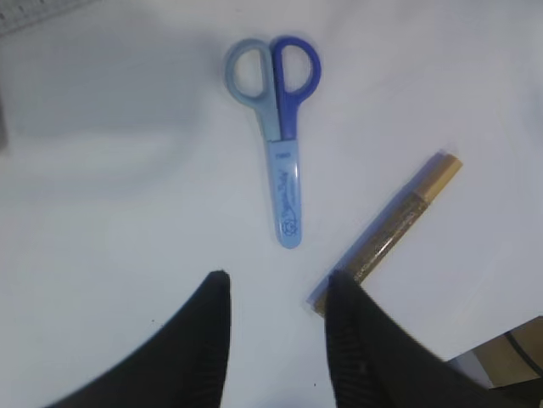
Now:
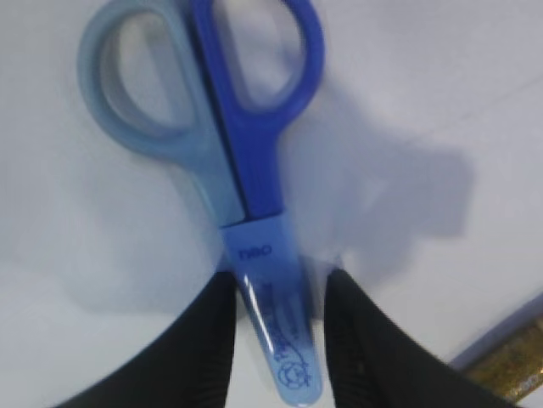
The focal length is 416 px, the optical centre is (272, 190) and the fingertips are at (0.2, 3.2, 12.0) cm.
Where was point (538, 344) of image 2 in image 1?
[413, 199]
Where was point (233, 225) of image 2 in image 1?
[275, 142]
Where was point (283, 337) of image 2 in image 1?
[288, 203]
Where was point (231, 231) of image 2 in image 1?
[273, 144]
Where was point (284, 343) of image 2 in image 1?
[288, 207]
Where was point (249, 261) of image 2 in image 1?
[279, 159]
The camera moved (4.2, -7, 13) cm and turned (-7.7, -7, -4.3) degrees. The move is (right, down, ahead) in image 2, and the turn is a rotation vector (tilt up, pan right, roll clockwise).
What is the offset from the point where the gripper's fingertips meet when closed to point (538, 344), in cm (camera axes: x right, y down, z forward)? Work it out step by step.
In image 1: (413, 199)
Lens distortion: small
With the camera's turn undone = (413, 199) rotated by (7.7, 7, 4.3) degrees = (474, 155)
Parallax in y = 155 − 344 = -189 px
Pixels from centre = 155 − 190 = -35 px
Depth = (focal length × move down − pixels from centre × move ahead) ÷ parallax = (416 × (-7) − (-35) × 13) ÷ (-189) = (-2912 − (-455)) ÷ (-189) = -2457 ÷ (-189) = 13.0 cm
Right of the camera = (x − centre x) × depth ÷ focal length = (538 − 272) × 13.0 ÷ 416 = 8.3 cm
Down from the camera = (y − centre y) × depth ÷ focal length = (344 − 190) × 13.0 ÷ 416 = 4.8 cm
Offset = (right, down, depth) − fingertips = (8.3, 4.8, 13.0) − (0.2, 3.2, 12.0) = (8.1, 1.6, 1.0) cm
Would closing now pinch that exact spot? no
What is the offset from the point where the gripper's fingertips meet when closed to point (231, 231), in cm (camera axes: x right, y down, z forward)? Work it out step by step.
In image 1: (273, 144)
Lens distortion: small
With the camera's turn undone = (273, 144) rotated by (7.7, 7, 4.3) degrees = (331, 88)
Parallax in y = 88 − 231 = -143 px
Pixels from centre = 88 − 190 = -102 px
Depth = (focal length × move down − pixels from centre × move ahead) ÷ parallax = (416 × (-7) − (-102) × 13) ÷ (-143) = (-2912 − (-1326)) ÷ (-143) = -1586 ÷ (-143) = 11.1 cm
Right of the camera = (x − centre x) × depth ÷ focal length = (231 − 272) × 11.1 ÷ 416 = -1.1 cm
Down from the camera = (y − centre y) × depth ÷ focal length = (231 − 190) × 11.1 ÷ 416 = 1.1 cm
Offset = (right, down, depth) − fingertips = (-1.1, 1.1, 11.1) − (0.2, 3.2, 12.0) = (-1.3, -2.1, -0.9) cm
Would closing now pinch that exact spot? no
